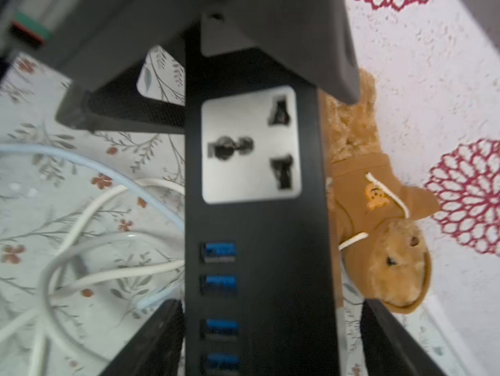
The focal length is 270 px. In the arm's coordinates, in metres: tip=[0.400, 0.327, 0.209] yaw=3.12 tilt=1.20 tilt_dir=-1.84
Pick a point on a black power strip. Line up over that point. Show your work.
Black power strip: at (256, 218)
Where the gripper would land: (273, 316)
Offset right in the image ≈ -0.017 m
Offset up in the image ≈ 0.023 m
Image right, in the arm's axes = (cos(yaw), sin(yaw)) = (cos(3.12), sin(3.12)) = (-1.000, 0.022)
Image up, in the arm's axes = (-sin(yaw), cos(yaw)) = (-0.022, -1.000)
Move = offset right × image right + offset up × image up = -0.017 × (-1.000, 0.022) + 0.023 × (-0.022, -1.000) = (0.016, -0.023) m
New position = tip + move = (0.400, 0.327) + (0.016, -0.023) = (0.416, 0.304) m
Distance to move = √(0.016² + (-0.023)²) = 0.028 m
Already lined up (within 0.02 m)? 0.028 ≥ 0.02, so no
